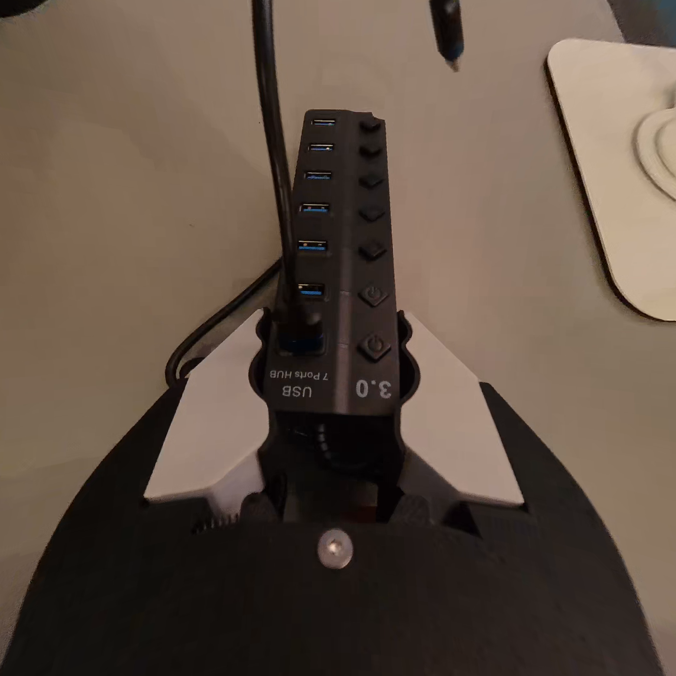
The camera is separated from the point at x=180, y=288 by 15.5 centimetres.
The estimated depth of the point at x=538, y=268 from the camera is 18.1 centimetres.
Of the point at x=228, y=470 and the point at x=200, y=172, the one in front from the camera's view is the point at x=228, y=470.
